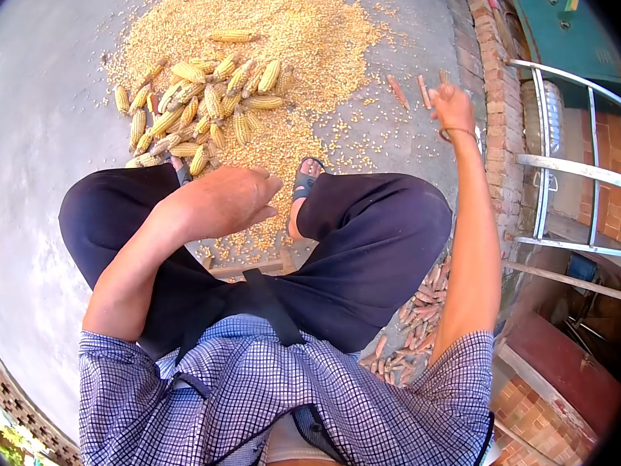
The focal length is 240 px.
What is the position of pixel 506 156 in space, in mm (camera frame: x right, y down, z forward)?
(861, -327, 753)

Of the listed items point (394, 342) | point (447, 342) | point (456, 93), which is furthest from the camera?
point (394, 342)

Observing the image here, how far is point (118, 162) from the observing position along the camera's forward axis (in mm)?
550

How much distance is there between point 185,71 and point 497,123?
119.1 cm

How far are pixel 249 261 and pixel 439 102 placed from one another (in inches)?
26.55

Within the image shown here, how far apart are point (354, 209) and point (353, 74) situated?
532mm

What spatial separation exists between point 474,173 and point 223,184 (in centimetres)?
32.6

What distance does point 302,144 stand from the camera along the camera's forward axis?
2.229 feet

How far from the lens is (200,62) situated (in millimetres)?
493

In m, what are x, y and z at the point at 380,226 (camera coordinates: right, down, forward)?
(0.098, -0.010, 0.330)

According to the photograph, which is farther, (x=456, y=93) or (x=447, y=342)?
(x=456, y=93)

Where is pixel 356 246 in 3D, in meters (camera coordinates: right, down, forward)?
(0.067, 0.020, 0.352)

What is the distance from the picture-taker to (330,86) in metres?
0.64

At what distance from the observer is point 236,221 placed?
0.23m

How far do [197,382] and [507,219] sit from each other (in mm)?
1253

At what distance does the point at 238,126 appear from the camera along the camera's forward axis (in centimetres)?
58.5

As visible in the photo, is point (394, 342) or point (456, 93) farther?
point (394, 342)

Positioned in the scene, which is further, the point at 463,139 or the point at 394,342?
the point at 394,342

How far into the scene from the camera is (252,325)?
32.7 centimetres

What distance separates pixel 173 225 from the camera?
19.1cm

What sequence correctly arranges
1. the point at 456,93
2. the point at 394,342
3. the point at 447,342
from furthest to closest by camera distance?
1. the point at 394,342
2. the point at 456,93
3. the point at 447,342

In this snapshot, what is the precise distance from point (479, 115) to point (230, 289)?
1.16 m

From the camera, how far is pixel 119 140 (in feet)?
1.75
